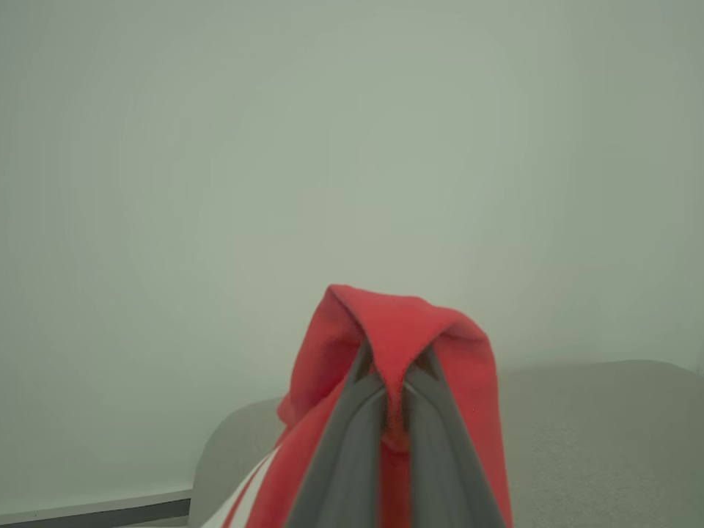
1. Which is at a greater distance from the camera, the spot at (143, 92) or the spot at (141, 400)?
The spot at (141, 400) is further away.
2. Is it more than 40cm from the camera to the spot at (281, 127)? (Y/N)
Y
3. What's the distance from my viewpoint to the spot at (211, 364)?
Roughly 70.8cm.
